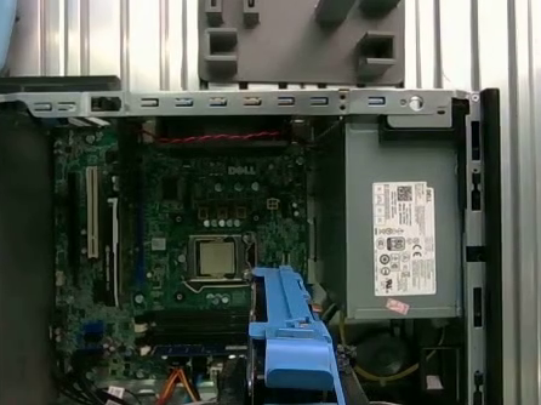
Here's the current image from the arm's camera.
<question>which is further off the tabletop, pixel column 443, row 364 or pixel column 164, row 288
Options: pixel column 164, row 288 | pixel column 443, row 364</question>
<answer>pixel column 443, row 364</answer>
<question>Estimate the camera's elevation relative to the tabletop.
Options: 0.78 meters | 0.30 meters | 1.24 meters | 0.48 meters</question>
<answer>0.48 meters</answer>
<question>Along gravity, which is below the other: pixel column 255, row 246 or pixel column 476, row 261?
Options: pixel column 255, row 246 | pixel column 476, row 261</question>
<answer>pixel column 255, row 246</answer>
